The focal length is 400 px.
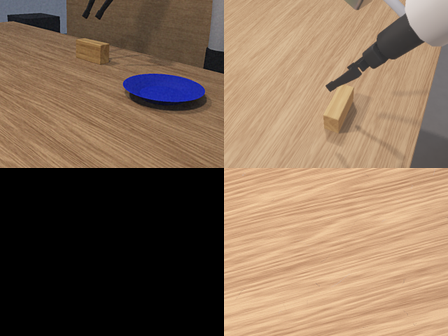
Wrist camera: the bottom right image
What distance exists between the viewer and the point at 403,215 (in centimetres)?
32.2

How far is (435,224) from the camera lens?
315 millimetres

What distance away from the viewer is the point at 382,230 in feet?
1.041

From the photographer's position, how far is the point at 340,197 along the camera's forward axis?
0.336 meters

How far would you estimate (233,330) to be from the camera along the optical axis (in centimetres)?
29.1

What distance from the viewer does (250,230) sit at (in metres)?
0.330

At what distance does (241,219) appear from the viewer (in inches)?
13.20

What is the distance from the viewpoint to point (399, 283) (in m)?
0.295

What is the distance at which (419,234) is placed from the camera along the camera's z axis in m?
0.312
